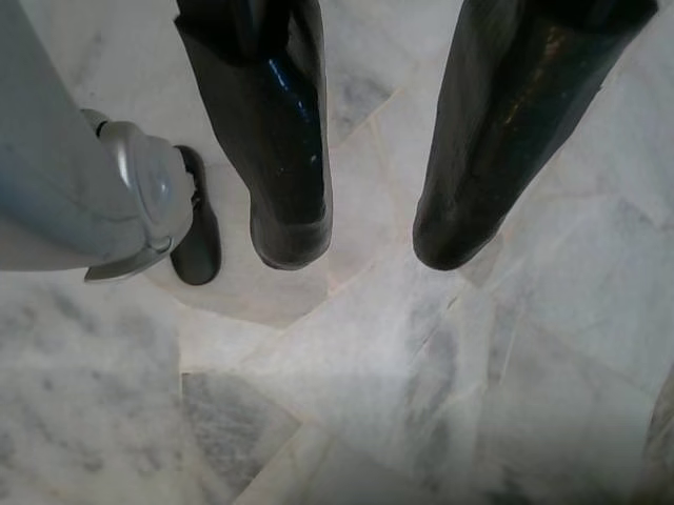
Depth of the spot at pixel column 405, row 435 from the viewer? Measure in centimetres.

64.1 cm

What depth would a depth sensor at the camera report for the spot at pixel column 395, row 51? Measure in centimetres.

62.5 cm

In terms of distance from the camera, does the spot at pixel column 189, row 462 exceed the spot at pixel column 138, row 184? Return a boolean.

true

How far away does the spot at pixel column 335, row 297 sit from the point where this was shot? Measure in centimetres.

61.8 cm

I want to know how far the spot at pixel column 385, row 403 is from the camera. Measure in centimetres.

63.4 cm

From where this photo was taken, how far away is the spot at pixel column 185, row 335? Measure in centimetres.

58.1 cm

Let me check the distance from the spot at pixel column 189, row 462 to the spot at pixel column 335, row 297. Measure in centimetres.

31.2 cm

